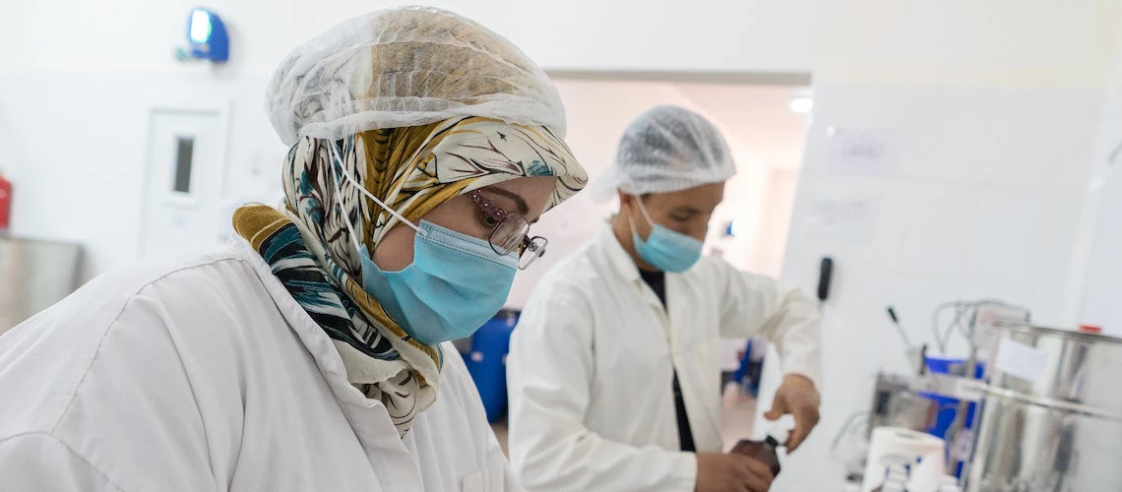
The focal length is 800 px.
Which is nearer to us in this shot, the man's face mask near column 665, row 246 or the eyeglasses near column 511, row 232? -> eyeglasses
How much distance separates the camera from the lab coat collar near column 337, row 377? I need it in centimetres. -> 59.9
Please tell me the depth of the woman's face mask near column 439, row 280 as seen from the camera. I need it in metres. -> 0.679
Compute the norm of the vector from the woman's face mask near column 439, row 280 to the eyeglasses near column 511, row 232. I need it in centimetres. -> 7.8
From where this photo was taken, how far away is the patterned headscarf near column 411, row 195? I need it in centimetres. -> 64.2
